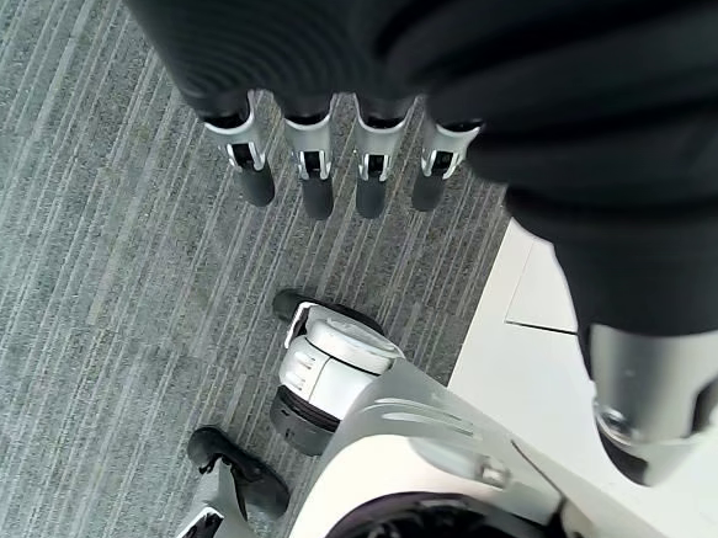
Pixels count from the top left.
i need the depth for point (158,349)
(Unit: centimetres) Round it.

About 60 centimetres.

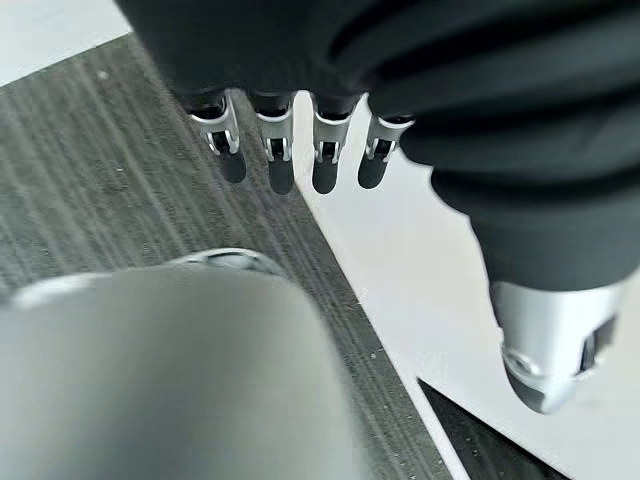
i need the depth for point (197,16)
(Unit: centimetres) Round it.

About 6 centimetres.

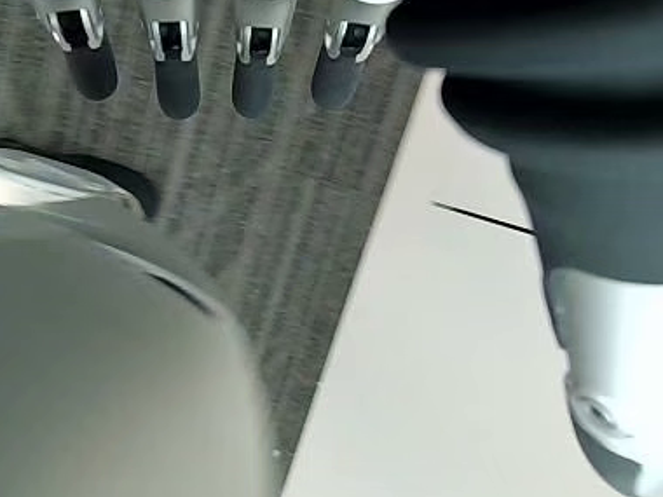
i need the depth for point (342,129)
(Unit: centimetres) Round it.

About 64 centimetres.

